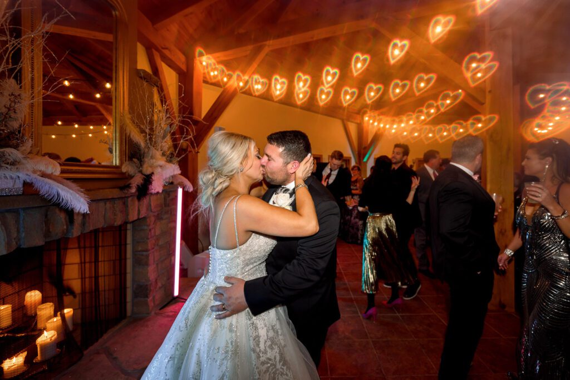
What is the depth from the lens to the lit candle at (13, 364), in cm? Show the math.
Opposite edges: (0, 366), (27, 352)
Real size across the line of sight ≈ 20.9 cm
Size in pixels = sqrt((27 - 0)^2 + (366 - 352)^2) = 30 px
Focal length ≈ 280 px
Distance = focal length * real size / size in pixels = 280 * 20.9 / 30 = 195.1 cm
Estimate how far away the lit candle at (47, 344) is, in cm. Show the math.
Opposite edges: (45, 330), (45, 360)
Real size across the line of sight ≈ 23.1 cm
Size in pixels = 360 - 330 = 30 px
Distance = focal length * real size / size in pixels = 280 * 23.1 / 30 = 215.6 cm
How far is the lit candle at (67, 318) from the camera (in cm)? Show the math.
Opposite edges: (70, 307), (70, 330)
Real size across the line of sight ≈ 20.2 cm
Size in pixels = 330 - 307 = 23 px
Distance = focal length * real size / size in pixels = 280 * 20.2 / 23 = 245.9 cm
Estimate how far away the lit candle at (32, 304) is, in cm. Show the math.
Opposite edges: (33, 290), (33, 315)
Real size across the line of sight ≈ 19.3 cm
Size in pixels = 315 - 290 = 25 px
Distance = focal length * real size / size in pixels = 280 * 19.3 / 25 = 216.2 cm
